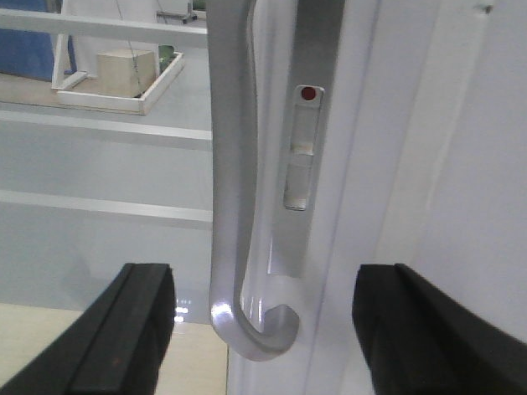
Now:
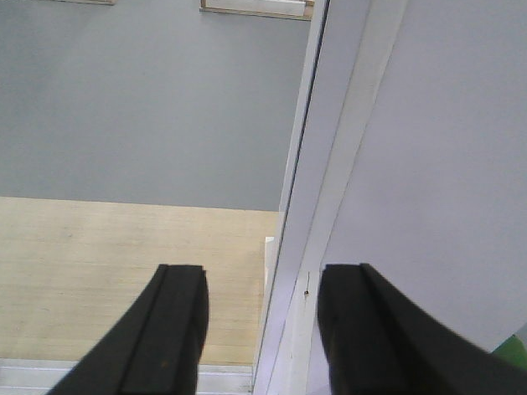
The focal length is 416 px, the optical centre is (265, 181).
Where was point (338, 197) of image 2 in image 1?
hidden
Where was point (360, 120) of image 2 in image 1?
[410, 237]
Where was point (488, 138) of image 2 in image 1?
out of view
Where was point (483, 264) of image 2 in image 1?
out of view
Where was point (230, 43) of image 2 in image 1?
hidden
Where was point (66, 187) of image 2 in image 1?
[66, 295]
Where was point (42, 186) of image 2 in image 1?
[40, 293]
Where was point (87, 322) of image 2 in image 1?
out of view
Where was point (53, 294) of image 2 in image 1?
out of view
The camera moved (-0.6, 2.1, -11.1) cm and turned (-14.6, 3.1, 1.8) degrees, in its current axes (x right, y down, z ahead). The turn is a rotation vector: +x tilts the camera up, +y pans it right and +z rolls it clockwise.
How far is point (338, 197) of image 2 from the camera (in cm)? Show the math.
Match in image 1: hidden, so can't triangulate
Estimated depth ≈ 51.0 cm
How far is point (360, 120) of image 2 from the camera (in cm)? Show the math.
Match in image 1: (410, 237)
Lens distortion: small
With the camera's turn undone = (410, 237) rotated by (14.6, -3.1, -1.8) degrees = (385, 126)
Disparity in x = 385 - 360 = 25 px
Pixels from centre = 385 - 265 = 120 px
Depth = (focal length × move right - pixels from centre × move ahead) / disparity = (416 × (-0.6) - 120 × (-11.1)) / 25 = (-249.6 - (-1332)) / 25 = 1082.4 / 25 = 43.3 cm
